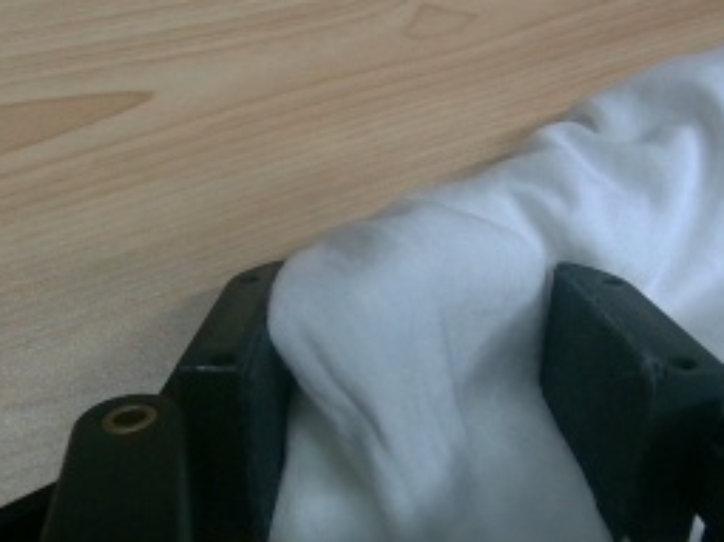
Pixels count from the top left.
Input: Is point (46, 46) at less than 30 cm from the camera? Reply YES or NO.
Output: YES
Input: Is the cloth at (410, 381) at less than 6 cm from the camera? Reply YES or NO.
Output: NO
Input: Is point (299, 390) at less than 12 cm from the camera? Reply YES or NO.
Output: YES
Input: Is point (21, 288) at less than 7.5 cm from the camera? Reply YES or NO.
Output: NO
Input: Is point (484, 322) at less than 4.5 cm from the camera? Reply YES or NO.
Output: NO
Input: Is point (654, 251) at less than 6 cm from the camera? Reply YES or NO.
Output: NO
